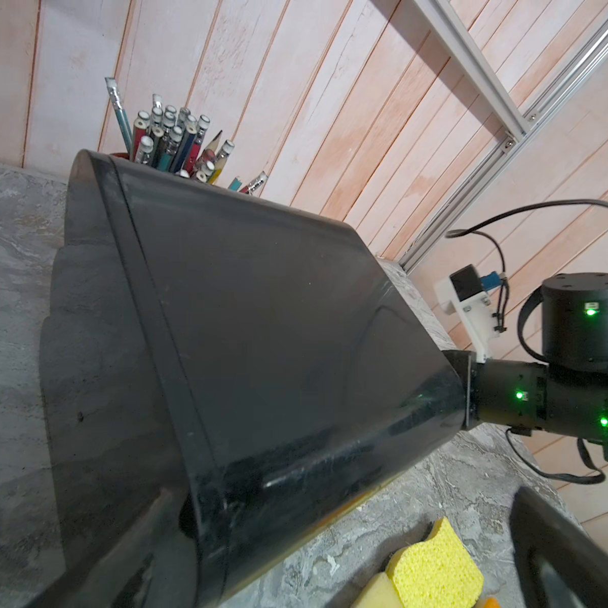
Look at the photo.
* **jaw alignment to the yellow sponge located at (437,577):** 0.09 meters right / 0.26 meters down
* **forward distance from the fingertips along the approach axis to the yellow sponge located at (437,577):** 0.12 meters
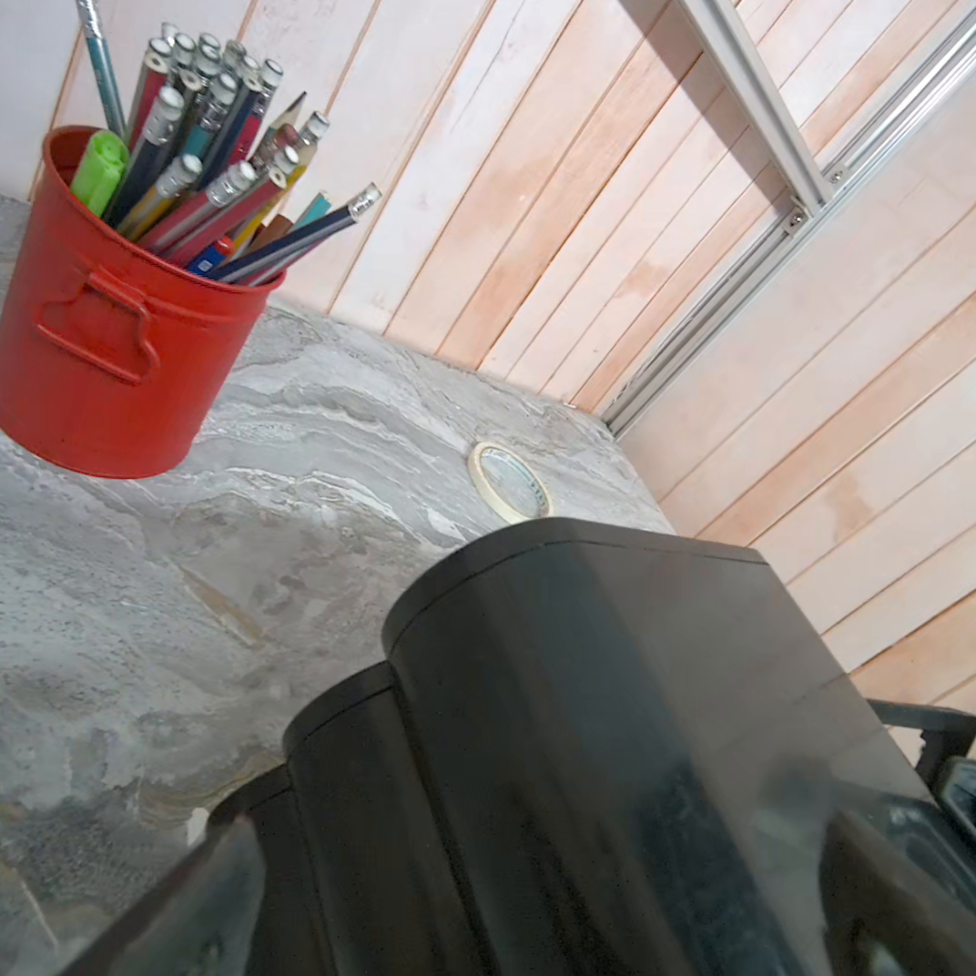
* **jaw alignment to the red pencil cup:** 0.17 meters left / 0.03 meters up
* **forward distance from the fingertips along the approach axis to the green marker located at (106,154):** 0.18 meters
